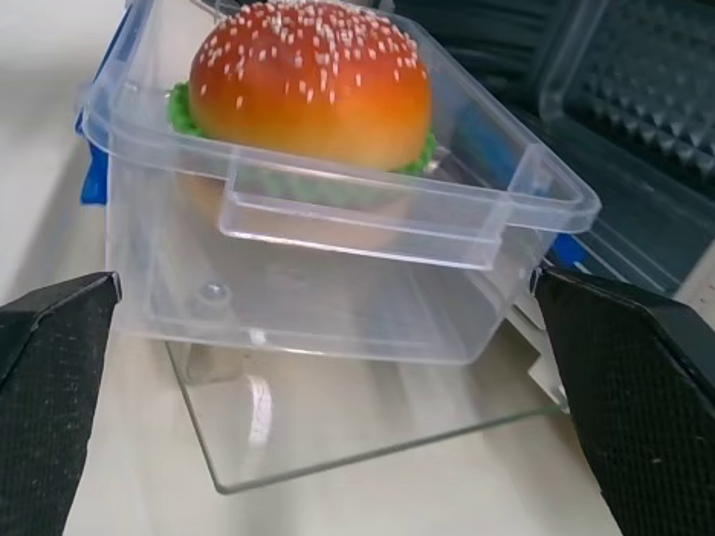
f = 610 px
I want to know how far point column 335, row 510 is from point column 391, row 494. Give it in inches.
~0.8 inches

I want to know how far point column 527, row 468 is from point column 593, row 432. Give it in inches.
~5.7 inches

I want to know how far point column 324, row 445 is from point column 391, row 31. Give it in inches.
~5.7 inches

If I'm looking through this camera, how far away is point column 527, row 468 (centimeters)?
It's roughly 22.0 centimeters from the lens.

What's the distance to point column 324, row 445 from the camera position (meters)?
About 0.205 meters from the camera.

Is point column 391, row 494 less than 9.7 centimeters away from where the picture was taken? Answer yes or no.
No

